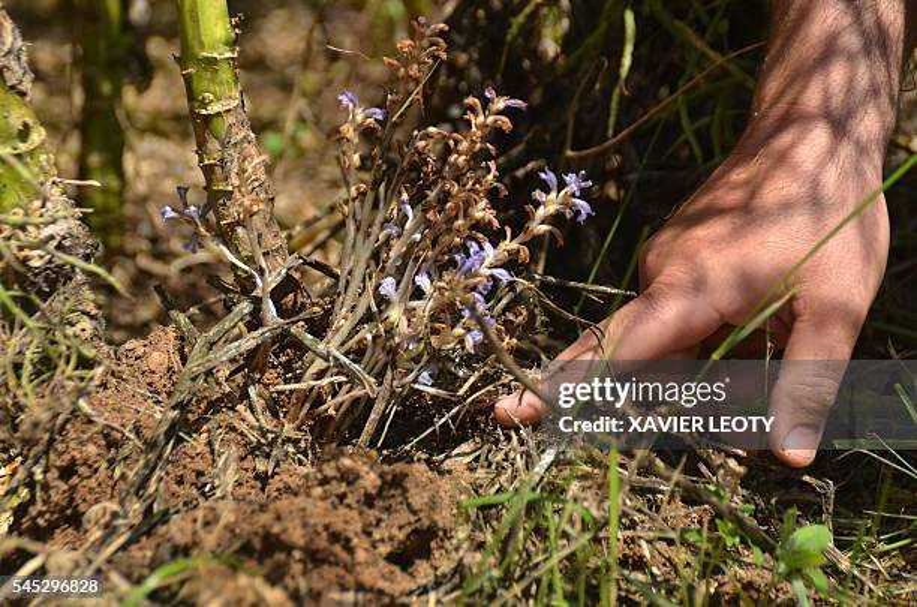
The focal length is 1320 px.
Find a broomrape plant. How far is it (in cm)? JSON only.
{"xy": [414, 249], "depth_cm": 59.8}
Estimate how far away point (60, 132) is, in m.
0.76
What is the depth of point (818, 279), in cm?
60.0
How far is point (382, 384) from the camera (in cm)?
58.4
